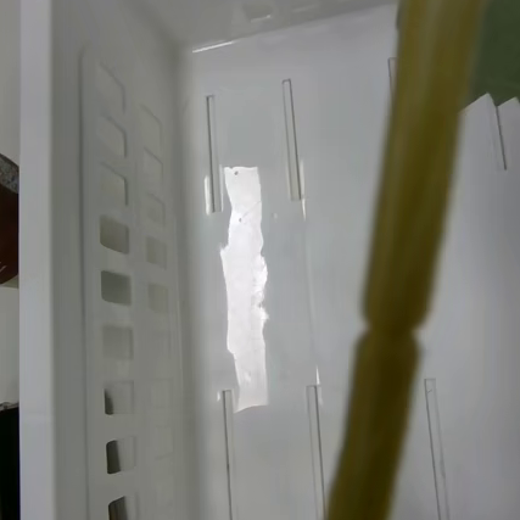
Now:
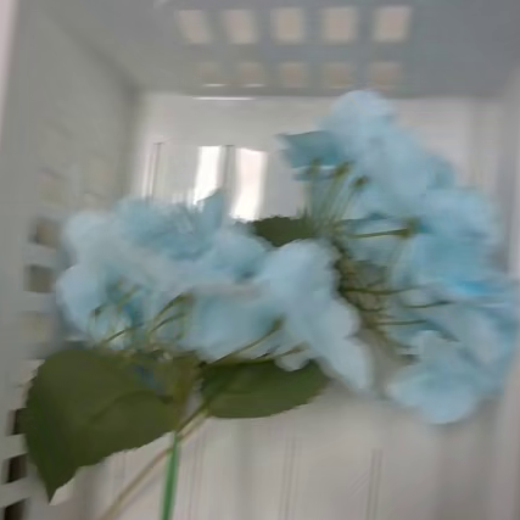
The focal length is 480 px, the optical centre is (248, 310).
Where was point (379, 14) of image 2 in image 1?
out of view
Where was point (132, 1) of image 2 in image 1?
out of view
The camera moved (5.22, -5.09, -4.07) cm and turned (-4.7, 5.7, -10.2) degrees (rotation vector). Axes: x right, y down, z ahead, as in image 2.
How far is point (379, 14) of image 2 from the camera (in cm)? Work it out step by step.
Same point in image 1: out of view, so can't triangulate
Depth ≈ 22.9 cm
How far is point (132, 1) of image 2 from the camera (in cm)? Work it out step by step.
Same point in image 1: out of view, so can't triangulate
Depth ≈ 23.9 cm
